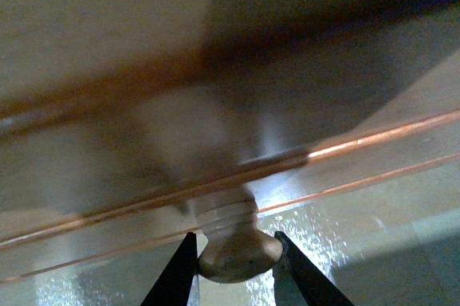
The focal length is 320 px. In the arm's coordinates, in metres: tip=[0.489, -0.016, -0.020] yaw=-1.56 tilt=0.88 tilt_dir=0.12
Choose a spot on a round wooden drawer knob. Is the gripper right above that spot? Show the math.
Round wooden drawer knob: pixel (238, 256)
Where the gripper would land: (232, 242)
Error right in the image ≈ 0.002 m
Error up in the image ≈ -0.006 m
Image right, in the arm's axes = (cos(yaw), sin(yaw)) = (cos(-1.56), sin(-1.56)) = (0.011, -1.000)
Image up, in the arm's axes = (-sin(yaw), cos(yaw)) = (1.000, 0.011)
Move = error right · image right + error up · image up = 0.002 · (0.011, -1.000) + (-0.006) · (1.000, 0.011) = (-0.006, -0.002) m
Target = tip + move = (0.489, -0.016) + (-0.006, -0.002) = (0.483, -0.018) m
Length of the move = √((-0.006)² + (-0.002)²) = 0.006 m
Lined up (within 0.02 m)? 0.006 < 0.02, so yes
